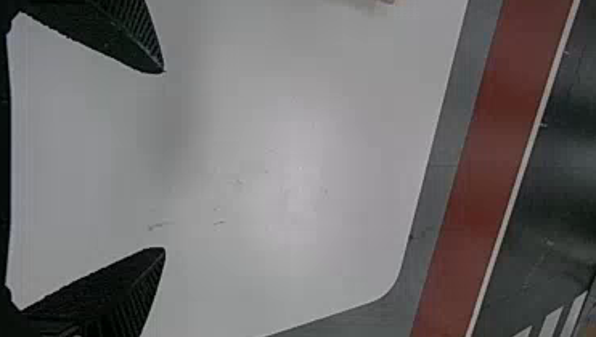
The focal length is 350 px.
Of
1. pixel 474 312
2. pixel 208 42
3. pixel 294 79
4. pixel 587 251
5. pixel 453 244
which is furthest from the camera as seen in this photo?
pixel 587 251

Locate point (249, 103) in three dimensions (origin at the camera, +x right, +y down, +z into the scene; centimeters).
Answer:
(-3.9, -5.3, 28.2)

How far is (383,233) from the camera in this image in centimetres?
43.4

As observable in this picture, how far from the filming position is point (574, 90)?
2665 mm

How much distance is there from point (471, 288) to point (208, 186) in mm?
2829

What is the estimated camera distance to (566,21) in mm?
2261

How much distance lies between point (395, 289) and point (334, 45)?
1.963 m

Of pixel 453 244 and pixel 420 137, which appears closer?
pixel 420 137

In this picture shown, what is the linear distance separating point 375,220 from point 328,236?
0.070 metres

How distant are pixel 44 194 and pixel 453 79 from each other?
73.00 inches

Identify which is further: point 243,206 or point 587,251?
point 587,251

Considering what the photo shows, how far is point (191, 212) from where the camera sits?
0.282m

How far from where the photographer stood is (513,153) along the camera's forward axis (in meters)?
2.366

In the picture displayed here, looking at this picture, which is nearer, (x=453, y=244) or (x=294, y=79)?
(x=294, y=79)

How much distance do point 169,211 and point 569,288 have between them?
17.618 feet

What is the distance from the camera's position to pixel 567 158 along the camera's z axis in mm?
2993

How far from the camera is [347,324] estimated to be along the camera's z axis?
1868mm

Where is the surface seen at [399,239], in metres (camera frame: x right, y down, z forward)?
(0.132, 0.093, 0.457)

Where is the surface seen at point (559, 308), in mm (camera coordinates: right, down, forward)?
(3148, 1691, 4165)

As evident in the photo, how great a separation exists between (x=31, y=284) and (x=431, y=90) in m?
0.407

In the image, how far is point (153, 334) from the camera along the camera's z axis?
0.296 m

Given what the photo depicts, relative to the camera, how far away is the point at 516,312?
329.5 cm

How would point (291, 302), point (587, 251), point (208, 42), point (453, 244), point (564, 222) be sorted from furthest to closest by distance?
point (587, 251), point (564, 222), point (453, 244), point (291, 302), point (208, 42)
